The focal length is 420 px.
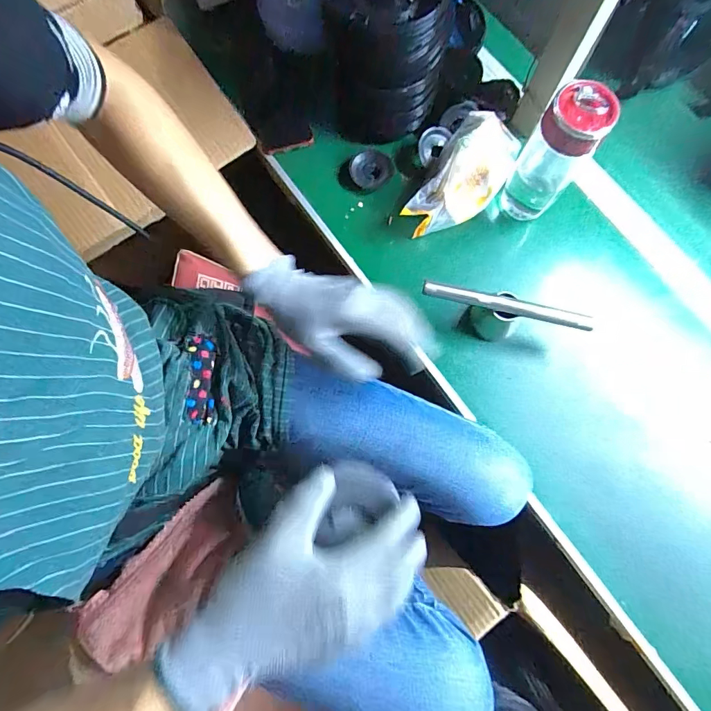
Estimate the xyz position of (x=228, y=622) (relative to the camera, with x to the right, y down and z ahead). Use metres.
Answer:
(-0.080, 0.168, 0.266)

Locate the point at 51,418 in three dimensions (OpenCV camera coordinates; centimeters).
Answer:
(-16.8, 3.5, 23.3)

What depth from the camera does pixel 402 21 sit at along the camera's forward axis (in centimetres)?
46.6

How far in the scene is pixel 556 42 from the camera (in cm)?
52.7

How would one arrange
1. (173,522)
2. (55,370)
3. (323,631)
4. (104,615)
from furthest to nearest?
(173,522) > (104,615) > (323,631) > (55,370)

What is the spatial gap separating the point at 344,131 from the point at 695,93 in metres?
0.54

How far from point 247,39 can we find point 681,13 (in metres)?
0.61

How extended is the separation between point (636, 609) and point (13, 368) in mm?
631

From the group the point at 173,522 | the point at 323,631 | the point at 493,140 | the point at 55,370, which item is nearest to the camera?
the point at 55,370

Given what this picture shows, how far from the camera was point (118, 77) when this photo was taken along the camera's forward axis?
1.074 ft

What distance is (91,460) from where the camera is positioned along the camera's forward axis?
10.73 inches

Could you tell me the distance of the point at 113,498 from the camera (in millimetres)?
302

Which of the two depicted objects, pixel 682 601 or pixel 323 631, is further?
pixel 682 601

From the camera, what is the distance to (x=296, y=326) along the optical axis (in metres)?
0.39

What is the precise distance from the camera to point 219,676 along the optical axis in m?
0.26

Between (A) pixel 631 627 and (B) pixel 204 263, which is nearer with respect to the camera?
(A) pixel 631 627

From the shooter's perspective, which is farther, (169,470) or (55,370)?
(169,470)

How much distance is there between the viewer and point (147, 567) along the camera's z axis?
0.41m

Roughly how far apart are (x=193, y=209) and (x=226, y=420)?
0.674ft

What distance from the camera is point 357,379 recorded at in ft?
1.52

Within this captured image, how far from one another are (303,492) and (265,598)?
0.228ft

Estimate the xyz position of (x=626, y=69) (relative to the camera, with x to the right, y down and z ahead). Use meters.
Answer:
(0.408, -0.431, 0.637)

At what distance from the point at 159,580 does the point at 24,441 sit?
24.9cm
